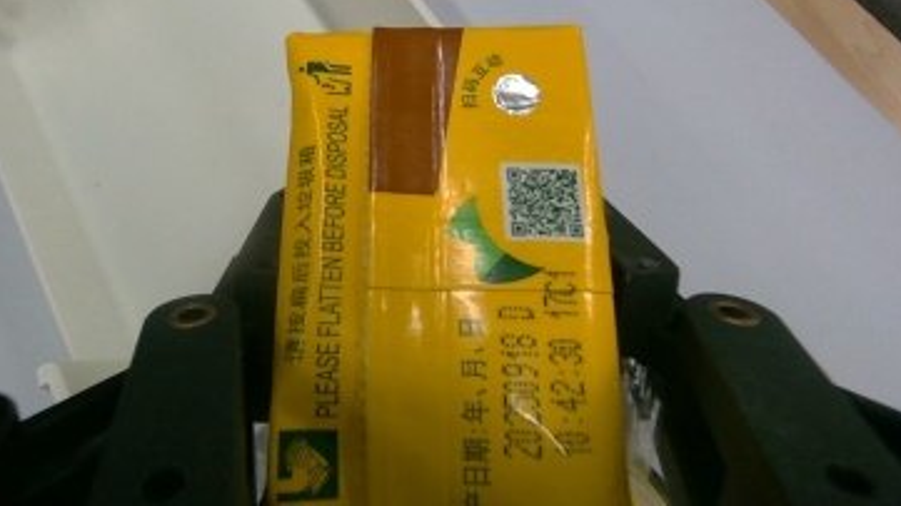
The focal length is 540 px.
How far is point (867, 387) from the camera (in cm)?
24.9
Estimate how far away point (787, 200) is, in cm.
28.1
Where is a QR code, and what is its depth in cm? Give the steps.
Pixel: (540, 185)
Endpoints: (505, 203), (580, 203)
Apparent size = 580 - 505 = 75 px
Actual size ~ 1.0 cm
Distance from the camera = focal length * actual size / apparent size = 540 * 1.0 / 75 = 7.2 cm
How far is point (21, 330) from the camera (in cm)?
26.6
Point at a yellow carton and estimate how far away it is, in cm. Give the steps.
Pixel: (448, 392)
Endpoints: (283, 266), (607, 266)
Apparent size = 607 - 283 = 324 px
Actual size ~ 4.5 cm
Distance from the camera = focal length * actual size / apparent size = 540 * 4.5 / 324 = 7.5 cm
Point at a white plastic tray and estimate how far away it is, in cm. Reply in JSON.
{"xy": [116, 13], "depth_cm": 32.7}
